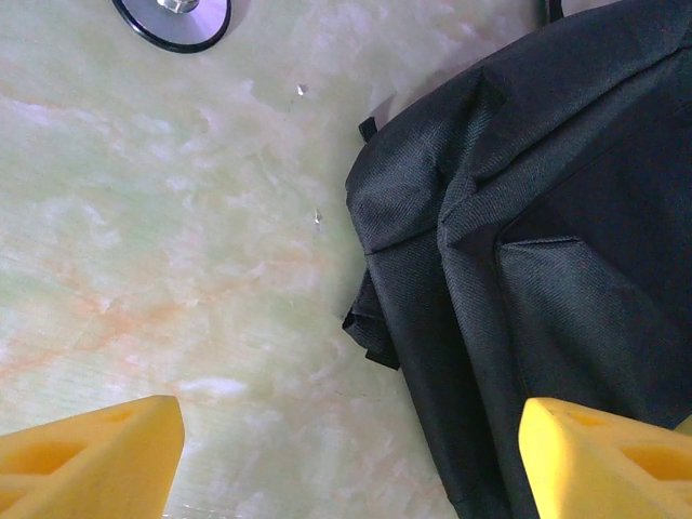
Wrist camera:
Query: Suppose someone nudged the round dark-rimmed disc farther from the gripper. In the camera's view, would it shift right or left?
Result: left
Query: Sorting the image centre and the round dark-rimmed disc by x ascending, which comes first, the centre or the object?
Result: the object
